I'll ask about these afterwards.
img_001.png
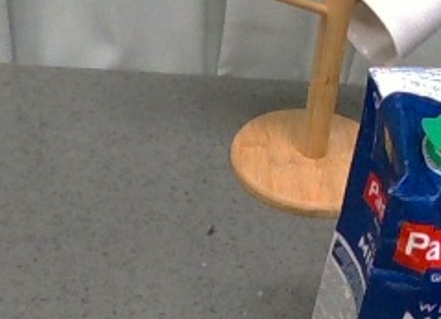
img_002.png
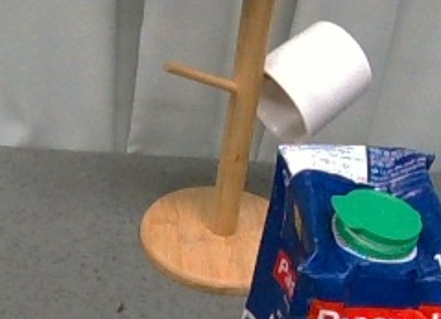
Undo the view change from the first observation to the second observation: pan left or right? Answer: left
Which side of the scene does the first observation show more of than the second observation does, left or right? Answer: left
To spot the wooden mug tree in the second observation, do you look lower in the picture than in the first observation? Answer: yes
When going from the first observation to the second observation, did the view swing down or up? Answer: up
